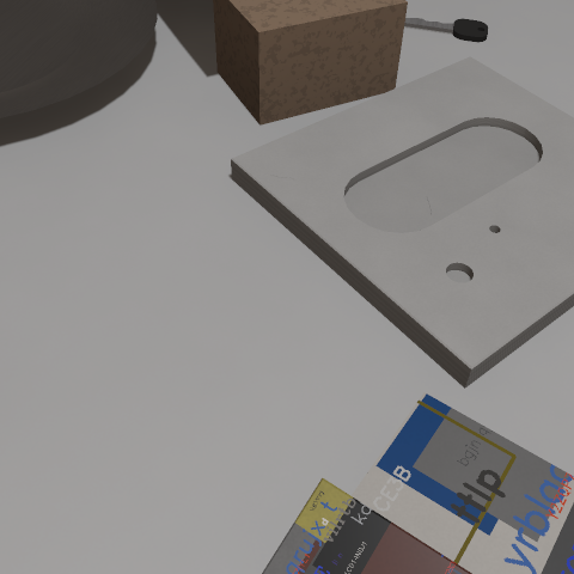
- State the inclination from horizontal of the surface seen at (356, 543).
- About 20 degrees.
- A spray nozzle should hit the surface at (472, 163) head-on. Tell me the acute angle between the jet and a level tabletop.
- About 90 degrees.
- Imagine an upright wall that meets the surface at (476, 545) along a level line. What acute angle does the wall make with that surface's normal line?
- About 0 degrees.
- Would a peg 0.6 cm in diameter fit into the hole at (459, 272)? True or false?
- True.
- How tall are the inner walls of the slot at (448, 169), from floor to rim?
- About 0.4 cm.
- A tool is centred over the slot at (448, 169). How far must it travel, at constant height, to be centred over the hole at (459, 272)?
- About 5.7 cm.
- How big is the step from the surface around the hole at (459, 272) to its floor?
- About 0.4 cm.
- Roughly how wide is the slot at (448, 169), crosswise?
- About 3.8 cm.
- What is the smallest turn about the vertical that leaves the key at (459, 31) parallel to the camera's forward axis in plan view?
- About 79 degrees.
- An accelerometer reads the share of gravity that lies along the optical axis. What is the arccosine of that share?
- About 43 degrees.
